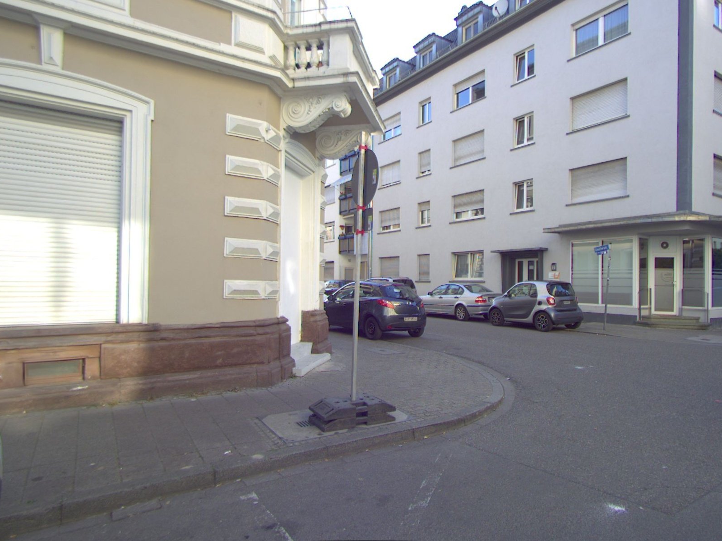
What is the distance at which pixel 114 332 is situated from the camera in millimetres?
5263

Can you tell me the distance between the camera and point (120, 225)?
214 inches

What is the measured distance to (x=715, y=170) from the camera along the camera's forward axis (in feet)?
51.0

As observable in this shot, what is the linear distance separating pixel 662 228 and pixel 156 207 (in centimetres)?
1580

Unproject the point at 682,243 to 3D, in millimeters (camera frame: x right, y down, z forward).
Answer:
(13626, -1092, 18559)

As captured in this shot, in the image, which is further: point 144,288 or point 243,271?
point 243,271

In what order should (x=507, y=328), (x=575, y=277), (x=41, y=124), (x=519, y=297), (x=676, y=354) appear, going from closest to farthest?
(x=41, y=124)
(x=676, y=354)
(x=507, y=328)
(x=519, y=297)
(x=575, y=277)

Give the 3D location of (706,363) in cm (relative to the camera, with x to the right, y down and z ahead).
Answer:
(627, 162, 794)

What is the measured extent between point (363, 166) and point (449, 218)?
18.3 meters

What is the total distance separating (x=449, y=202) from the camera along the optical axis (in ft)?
74.5

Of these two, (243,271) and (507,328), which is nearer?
(243,271)

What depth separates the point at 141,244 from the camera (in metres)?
5.49

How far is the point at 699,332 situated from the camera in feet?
42.2

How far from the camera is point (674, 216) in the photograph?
534 inches

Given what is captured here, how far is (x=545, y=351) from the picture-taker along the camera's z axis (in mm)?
9273

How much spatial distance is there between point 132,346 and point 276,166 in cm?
310

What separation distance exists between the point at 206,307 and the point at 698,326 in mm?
15182

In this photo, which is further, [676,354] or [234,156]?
[676,354]

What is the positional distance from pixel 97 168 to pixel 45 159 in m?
0.51

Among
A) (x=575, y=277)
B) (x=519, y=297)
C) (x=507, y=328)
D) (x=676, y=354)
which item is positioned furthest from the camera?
(x=575, y=277)

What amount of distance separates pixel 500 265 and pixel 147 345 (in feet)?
55.4

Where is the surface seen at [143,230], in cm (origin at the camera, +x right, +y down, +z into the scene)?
(-265, -47, 547)

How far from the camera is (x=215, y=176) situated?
19.5 feet
